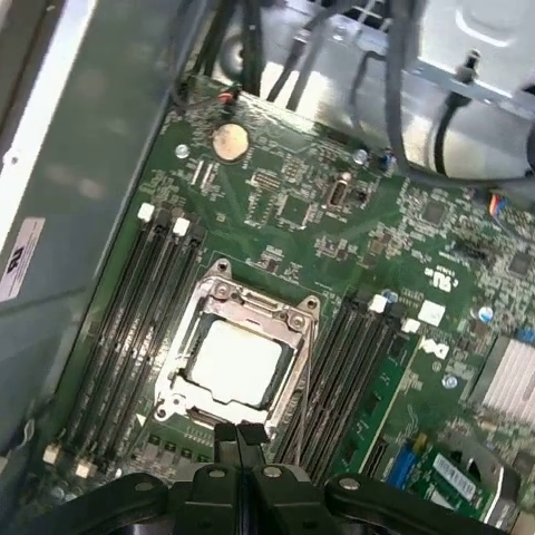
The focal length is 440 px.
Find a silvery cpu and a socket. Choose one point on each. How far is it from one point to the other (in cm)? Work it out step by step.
Silvery cpu: at (235, 366), depth ~ 25.3 cm
Socket: at (249, 299), depth ~ 25.3 cm
Difference across the image ~ 3.9 cm
Depth difference = 25.3 - 25.3 = 0.0 cm
Straight-line distance = sqrt(difference across the image**2 + depth difference**2) = sqrt(3.9**2 + 0.0**2) = 3.9 cm
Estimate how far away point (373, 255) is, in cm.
25.6
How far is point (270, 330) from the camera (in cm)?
25.2
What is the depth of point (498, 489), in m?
0.192
